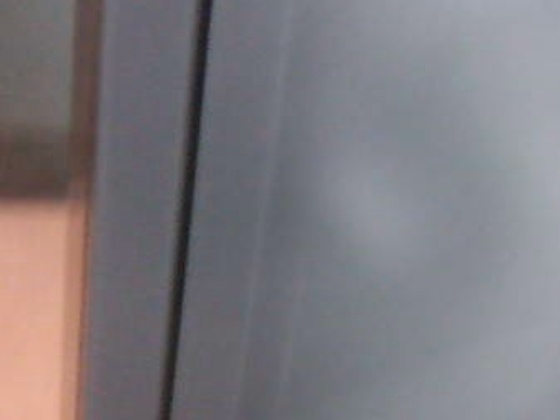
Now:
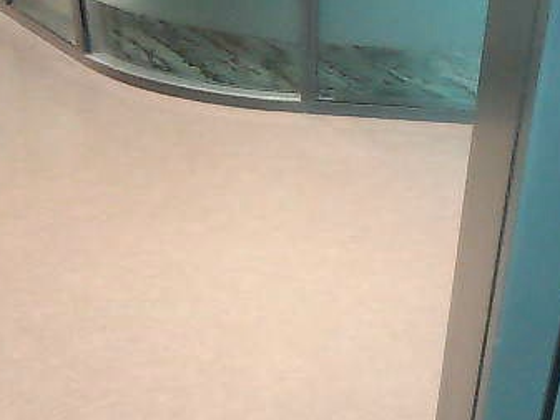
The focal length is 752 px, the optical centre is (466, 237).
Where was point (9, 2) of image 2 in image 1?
out of view
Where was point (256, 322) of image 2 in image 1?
out of view
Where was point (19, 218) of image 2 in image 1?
out of view
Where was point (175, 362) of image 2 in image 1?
out of view
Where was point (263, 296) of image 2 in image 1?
out of view
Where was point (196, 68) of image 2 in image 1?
out of view
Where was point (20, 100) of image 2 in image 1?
out of view
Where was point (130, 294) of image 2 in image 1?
out of view
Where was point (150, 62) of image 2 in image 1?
out of view
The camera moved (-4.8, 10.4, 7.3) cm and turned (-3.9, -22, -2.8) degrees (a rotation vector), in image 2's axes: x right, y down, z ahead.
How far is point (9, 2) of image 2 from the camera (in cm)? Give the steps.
In image 1: out of view, so can't triangulate
Depth ~ 291.5 cm
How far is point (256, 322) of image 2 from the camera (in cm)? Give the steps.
In image 1: out of view, so can't triangulate
Depth ~ 154.4 cm
